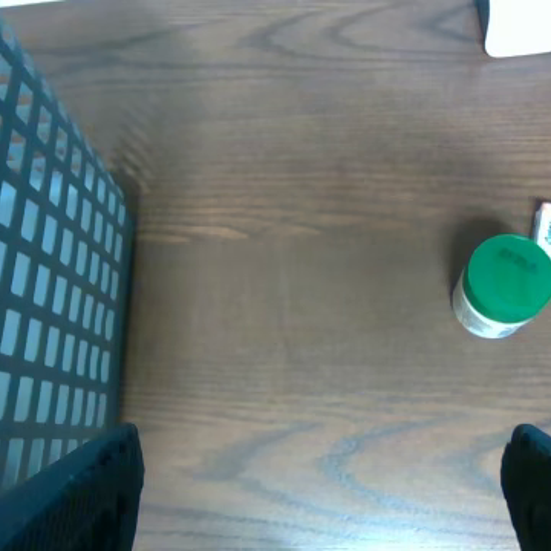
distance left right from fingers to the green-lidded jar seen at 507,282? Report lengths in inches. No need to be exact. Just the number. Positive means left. -6
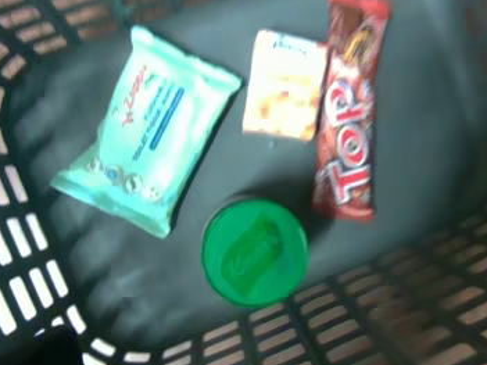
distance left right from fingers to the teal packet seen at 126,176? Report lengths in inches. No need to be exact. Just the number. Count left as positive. +5
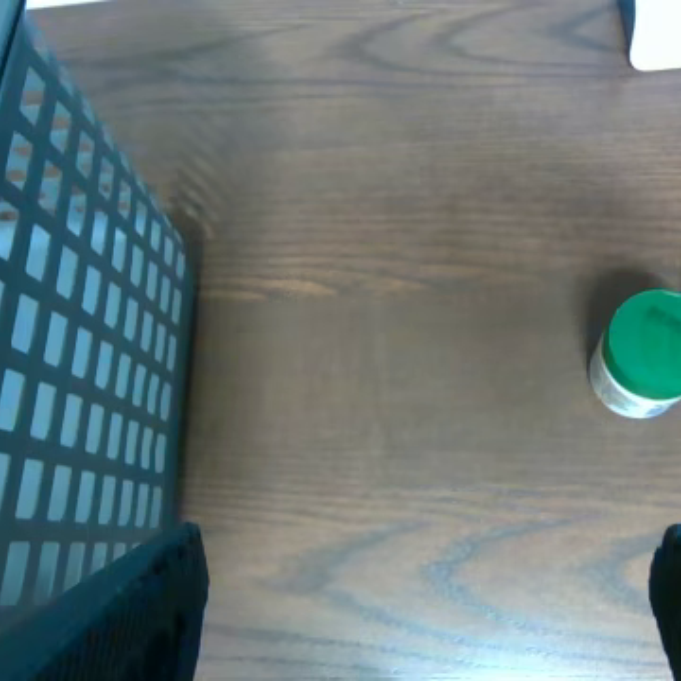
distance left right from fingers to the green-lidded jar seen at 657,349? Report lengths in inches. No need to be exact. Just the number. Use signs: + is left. -6
